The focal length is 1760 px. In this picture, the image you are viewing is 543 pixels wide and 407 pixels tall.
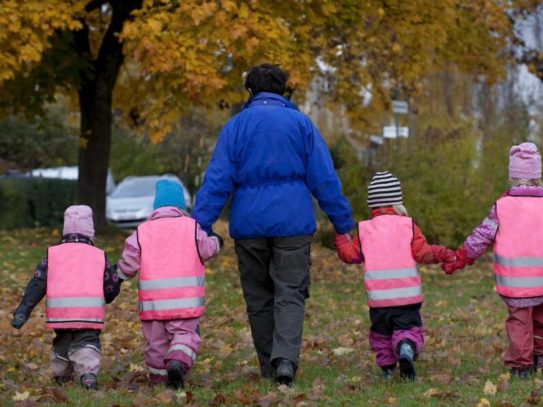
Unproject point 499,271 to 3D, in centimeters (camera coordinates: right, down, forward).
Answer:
(150, 45, 1155)

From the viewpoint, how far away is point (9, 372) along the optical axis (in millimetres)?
13541

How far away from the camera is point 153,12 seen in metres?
26.6

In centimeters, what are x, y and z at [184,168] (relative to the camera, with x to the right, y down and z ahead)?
(-381, -153, 7683)

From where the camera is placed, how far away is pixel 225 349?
50.4 ft

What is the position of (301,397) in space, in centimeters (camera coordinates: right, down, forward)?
(18, 116, 1046)

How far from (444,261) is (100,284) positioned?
7.57ft

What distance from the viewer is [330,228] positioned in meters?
38.0

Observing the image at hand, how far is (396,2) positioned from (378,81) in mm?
9821

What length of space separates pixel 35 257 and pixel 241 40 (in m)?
7.23

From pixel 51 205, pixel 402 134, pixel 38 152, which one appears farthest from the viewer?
pixel 38 152

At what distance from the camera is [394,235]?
11.6 m

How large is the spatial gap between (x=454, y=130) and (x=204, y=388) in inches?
1013

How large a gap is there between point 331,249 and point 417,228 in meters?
25.6

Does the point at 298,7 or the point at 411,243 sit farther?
the point at 298,7

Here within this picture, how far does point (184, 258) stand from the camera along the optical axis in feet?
37.6

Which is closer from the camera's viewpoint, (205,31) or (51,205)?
(205,31)

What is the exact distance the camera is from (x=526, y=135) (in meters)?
40.0

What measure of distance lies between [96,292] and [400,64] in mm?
22394

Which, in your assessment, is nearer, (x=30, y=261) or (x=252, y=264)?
(x=252, y=264)

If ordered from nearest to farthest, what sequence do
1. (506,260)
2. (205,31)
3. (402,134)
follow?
(506,260) < (205,31) < (402,134)

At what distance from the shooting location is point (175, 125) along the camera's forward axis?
2730 inches

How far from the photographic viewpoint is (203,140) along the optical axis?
251 feet
